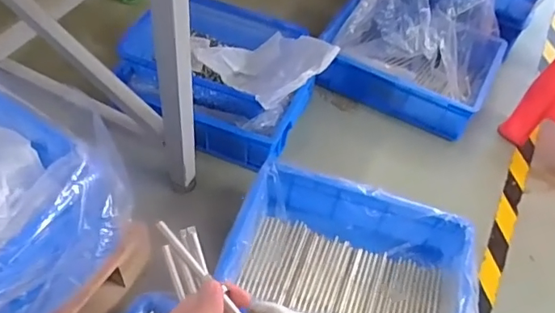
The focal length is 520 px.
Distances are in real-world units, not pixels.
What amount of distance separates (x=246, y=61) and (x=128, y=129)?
30.9cm

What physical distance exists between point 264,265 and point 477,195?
572 millimetres

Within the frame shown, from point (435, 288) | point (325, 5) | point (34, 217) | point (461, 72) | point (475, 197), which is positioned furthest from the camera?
point (325, 5)

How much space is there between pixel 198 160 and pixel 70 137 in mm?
486

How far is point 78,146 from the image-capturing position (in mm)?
625

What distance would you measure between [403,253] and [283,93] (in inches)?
15.64

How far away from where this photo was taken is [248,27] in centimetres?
127.0

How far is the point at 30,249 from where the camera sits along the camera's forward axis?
56.9 cm

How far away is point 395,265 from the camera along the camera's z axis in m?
1.005

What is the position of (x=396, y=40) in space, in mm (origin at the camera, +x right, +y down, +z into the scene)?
(285, -278, 1282)

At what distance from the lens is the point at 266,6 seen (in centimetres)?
202.3

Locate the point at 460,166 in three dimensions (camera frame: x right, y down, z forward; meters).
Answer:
(0.450, 0.026, 1.294)

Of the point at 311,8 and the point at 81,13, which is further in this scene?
the point at 311,8

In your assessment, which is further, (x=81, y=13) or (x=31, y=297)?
(x=81, y=13)

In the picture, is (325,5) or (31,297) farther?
(325,5)

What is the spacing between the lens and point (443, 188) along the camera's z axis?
1265 millimetres

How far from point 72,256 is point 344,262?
1.781 ft

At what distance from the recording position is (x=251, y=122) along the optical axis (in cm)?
110.1

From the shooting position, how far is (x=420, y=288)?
95.7cm

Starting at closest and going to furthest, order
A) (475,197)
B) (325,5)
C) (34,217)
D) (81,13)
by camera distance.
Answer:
(34,217), (475,197), (81,13), (325,5)

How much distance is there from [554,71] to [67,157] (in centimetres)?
114.5

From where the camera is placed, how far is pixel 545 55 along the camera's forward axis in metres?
1.632

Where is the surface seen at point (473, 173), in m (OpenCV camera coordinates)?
(0.475, 0.043, 1.276)
